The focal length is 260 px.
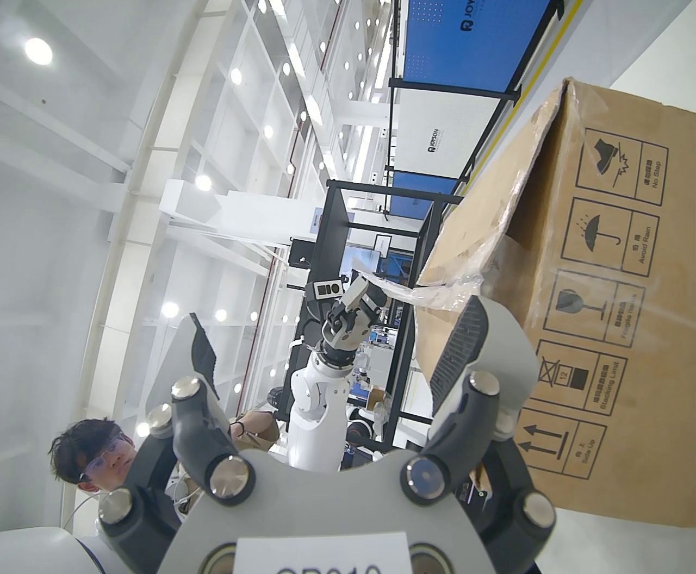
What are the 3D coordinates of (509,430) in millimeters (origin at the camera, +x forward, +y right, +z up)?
(70, 46, -38)

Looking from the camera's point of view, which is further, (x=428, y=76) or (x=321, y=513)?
(x=428, y=76)

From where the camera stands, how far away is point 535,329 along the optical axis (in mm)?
137

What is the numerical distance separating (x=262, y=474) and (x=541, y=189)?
0.19m

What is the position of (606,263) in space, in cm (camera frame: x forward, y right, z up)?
(12.6, 13.8, 1.3)

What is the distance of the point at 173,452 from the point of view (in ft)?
0.23

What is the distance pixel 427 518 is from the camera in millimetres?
60

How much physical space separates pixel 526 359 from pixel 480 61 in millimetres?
2906

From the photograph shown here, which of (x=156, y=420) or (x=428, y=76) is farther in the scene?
(x=428, y=76)

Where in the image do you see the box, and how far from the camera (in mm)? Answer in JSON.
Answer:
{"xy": [598, 244], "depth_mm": 126}

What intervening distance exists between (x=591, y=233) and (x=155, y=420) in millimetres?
197

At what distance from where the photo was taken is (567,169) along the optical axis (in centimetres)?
12.7

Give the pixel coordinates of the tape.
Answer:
(403,294)

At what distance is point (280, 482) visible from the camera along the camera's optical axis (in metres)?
0.06

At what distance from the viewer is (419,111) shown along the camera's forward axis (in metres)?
2.64

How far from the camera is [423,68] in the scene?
2180 millimetres

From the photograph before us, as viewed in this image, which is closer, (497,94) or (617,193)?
(617,193)

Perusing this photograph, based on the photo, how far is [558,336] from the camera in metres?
0.14

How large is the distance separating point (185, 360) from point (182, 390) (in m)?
0.01
